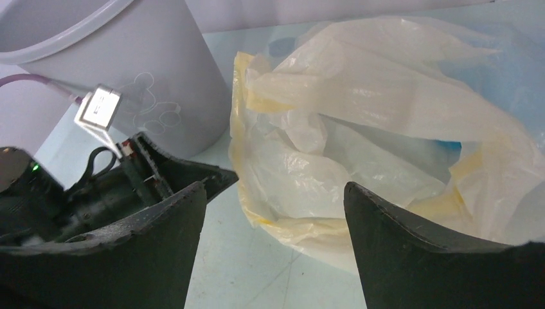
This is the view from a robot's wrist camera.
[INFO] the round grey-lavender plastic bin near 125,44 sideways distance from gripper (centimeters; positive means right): -16.6
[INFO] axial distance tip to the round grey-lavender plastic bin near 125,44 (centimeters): 21.1
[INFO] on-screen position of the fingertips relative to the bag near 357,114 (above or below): below
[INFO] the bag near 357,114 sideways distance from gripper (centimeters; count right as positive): +7.1
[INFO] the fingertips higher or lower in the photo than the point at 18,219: higher
